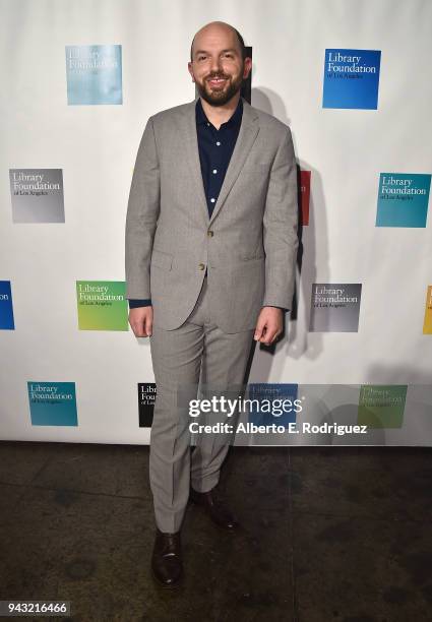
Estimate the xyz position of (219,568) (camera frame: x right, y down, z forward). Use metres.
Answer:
(0.01, 0.96, 1.84)

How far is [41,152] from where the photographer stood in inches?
91.3

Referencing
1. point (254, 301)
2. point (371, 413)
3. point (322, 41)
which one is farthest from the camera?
point (371, 413)

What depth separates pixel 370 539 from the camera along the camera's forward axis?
2.02 m

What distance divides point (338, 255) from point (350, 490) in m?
1.13

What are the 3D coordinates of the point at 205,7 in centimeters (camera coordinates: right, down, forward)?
(-4, -133, 217)

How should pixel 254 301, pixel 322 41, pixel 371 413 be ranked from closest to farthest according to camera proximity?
pixel 254 301 → pixel 322 41 → pixel 371 413

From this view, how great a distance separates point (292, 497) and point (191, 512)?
0.48 meters

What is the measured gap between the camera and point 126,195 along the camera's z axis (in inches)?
93.0

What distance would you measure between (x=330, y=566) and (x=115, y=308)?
1.50m

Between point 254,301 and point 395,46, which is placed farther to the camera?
point 395,46

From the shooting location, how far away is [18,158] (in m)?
2.33

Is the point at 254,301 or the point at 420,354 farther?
the point at 420,354

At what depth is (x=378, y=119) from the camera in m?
2.29

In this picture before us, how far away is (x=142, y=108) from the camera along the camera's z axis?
2266 mm

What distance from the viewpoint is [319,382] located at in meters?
2.60

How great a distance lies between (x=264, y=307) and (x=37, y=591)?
50.3 inches

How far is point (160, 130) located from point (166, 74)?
0.63m

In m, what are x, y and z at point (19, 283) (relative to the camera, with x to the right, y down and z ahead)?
(-0.99, -0.14, 2.48)

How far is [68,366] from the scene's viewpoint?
102 inches

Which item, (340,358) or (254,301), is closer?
(254,301)

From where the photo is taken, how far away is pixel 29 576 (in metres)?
1.77

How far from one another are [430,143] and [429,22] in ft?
1.69
